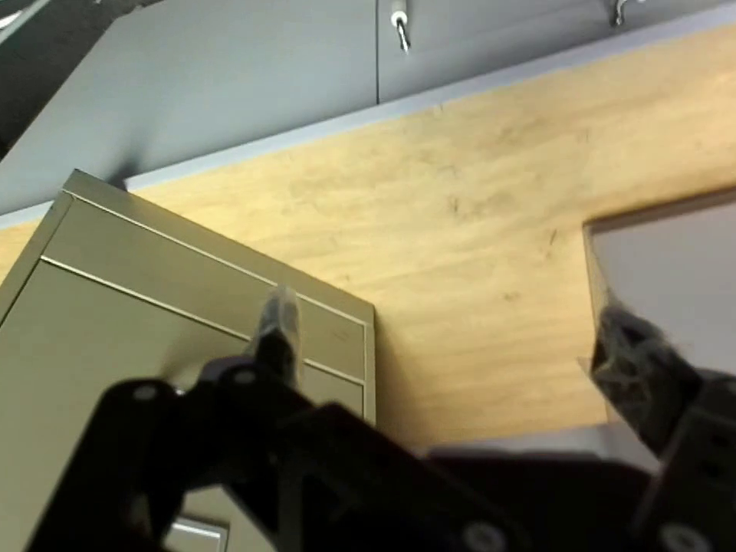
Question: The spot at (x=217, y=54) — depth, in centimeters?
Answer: 84.7

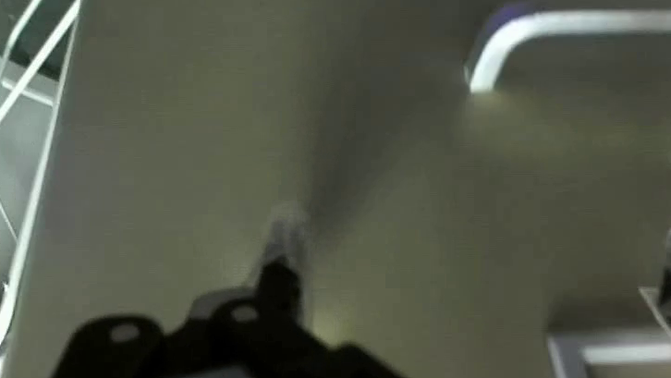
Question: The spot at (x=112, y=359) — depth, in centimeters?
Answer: 10.0

